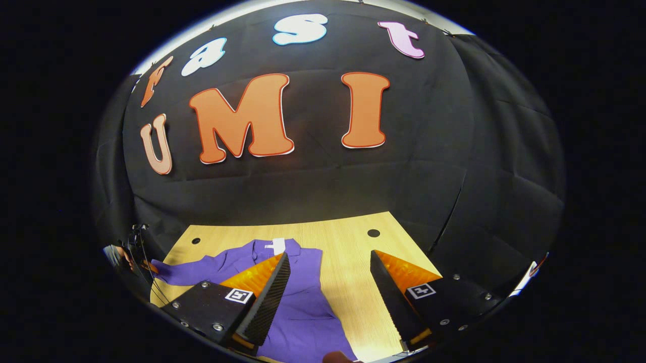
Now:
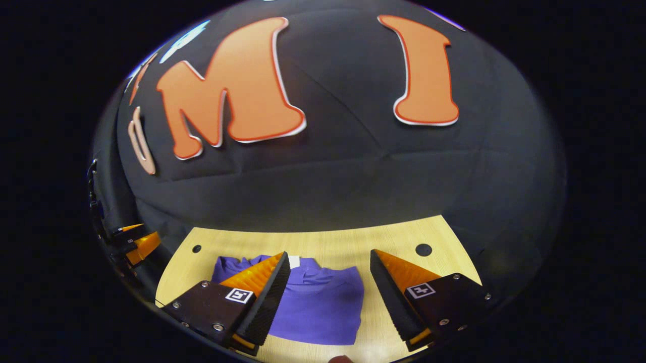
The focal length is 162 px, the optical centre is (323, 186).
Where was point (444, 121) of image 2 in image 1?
[374, 144]
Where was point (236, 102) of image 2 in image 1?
[256, 131]
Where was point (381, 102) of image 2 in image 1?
[335, 137]
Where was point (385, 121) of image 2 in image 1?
[337, 147]
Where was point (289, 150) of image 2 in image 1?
[282, 162]
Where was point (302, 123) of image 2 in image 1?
[292, 148]
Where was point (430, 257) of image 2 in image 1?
[379, 239]
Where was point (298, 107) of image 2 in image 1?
[291, 139]
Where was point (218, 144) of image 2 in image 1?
[239, 155]
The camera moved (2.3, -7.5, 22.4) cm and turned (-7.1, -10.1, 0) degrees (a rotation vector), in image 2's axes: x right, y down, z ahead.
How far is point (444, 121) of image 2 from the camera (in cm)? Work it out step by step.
Match in image 1: (374, 144)
Lens distortion: too large to triangulate
Depth by eye ~ 23.3 cm
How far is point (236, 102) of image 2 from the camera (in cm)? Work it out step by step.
Match in image 1: (256, 131)
Lens distortion: too large to triangulate
Depth by eye ~ 21.5 cm
